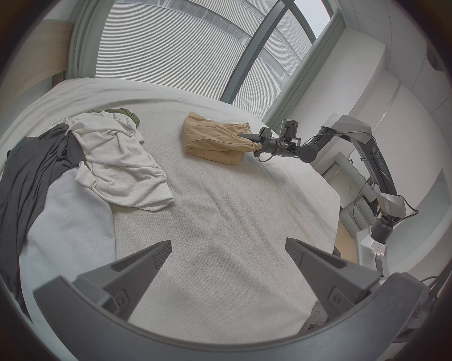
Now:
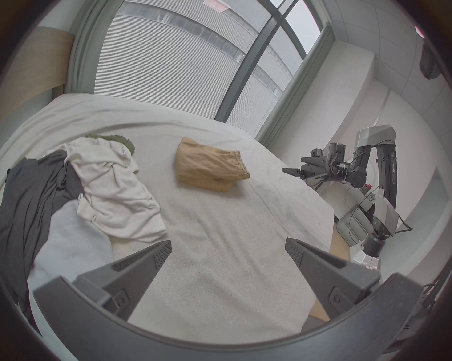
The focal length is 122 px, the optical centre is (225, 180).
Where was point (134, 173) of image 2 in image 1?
[139, 142]
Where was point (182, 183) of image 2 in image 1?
[189, 154]
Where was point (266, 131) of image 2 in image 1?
[273, 115]
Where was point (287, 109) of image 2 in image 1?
[294, 93]
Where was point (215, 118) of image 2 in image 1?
[221, 100]
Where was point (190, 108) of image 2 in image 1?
[195, 89]
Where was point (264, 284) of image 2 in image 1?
[276, 261]
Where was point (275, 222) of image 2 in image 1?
[285, 200]
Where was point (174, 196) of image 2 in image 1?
[181, 166]
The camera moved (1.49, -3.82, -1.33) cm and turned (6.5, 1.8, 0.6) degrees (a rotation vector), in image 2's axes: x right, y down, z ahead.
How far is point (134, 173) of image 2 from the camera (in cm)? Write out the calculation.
Match in image 1: (139, 142)
Lens distortion: too large to triangulate
Estimated depth: about 26.0 cm
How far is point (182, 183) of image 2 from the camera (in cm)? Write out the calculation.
Match in image 1: (189, 154)
Lens distortion: small
With the camera's turn undone = (189, 154) rotated by (-6.5, -1.8, -0.6) degrees = (185, 168)
Disparity in y = 168 - 183 = -15 px
Pixels from centre = 168 - 180 = -12 px
Depth = (focal length * move down - pixels from centre * move ahead) / disparity = (122 * (-3.82) - (-12) * (-1.33)) / (-15) = (-466.04 - 15.96) / (-15) = -482 / (-15) = 32.1 cm
